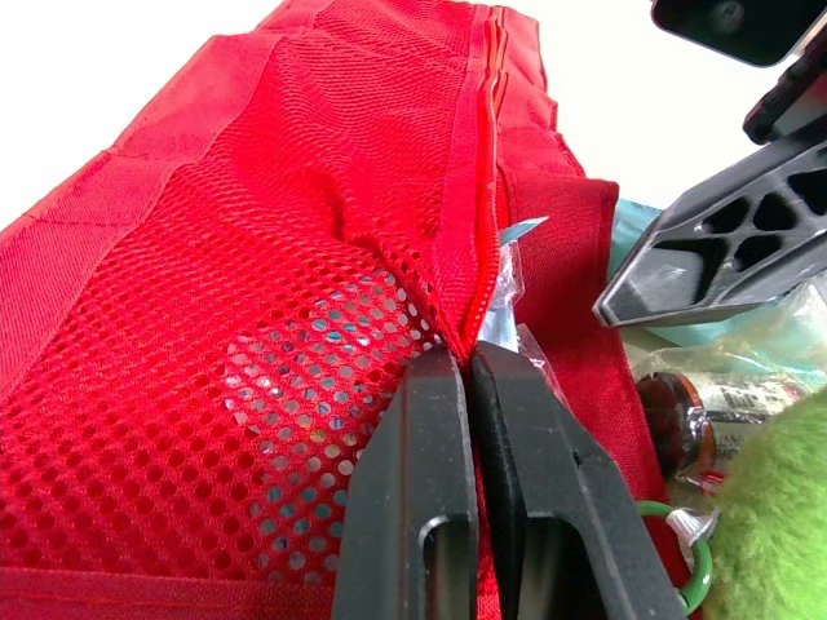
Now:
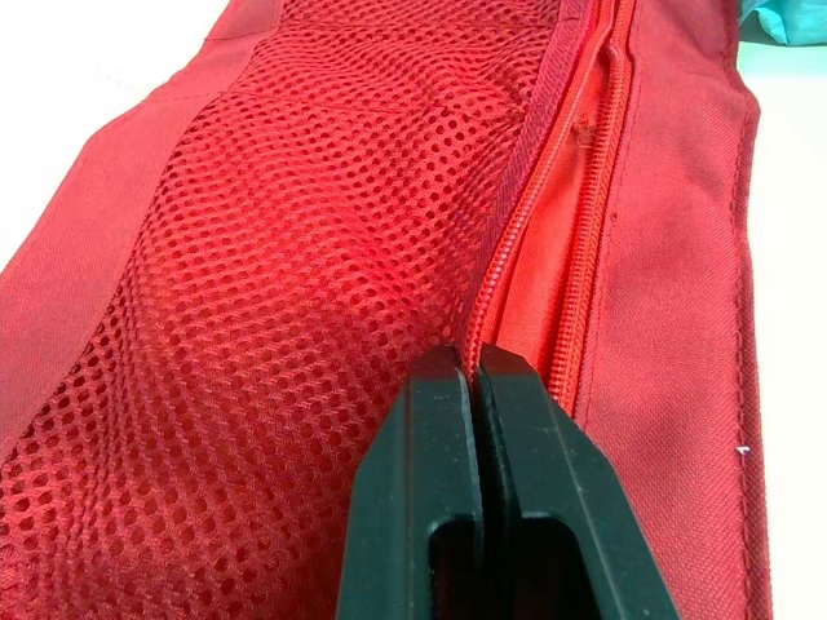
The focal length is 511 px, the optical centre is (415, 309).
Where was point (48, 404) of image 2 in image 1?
out of view
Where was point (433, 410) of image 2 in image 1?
on the gripper
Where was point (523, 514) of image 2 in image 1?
on the gripper
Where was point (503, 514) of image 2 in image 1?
on the gripper
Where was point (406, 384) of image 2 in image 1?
on the gripper
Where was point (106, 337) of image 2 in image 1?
out of view
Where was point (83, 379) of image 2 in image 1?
out of view
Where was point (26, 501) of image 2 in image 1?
out of view
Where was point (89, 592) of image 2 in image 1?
out of view
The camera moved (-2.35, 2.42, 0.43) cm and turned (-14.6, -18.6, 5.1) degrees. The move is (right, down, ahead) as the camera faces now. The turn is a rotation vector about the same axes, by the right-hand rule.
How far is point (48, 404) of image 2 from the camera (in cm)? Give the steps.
In image 1: out of view, so can't triangulate
Depth ≈ 11.0 cm
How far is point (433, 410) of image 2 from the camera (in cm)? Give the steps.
In image 1: it moves with the camera, so can't triangulate
Depth ≈ 6.8 cm
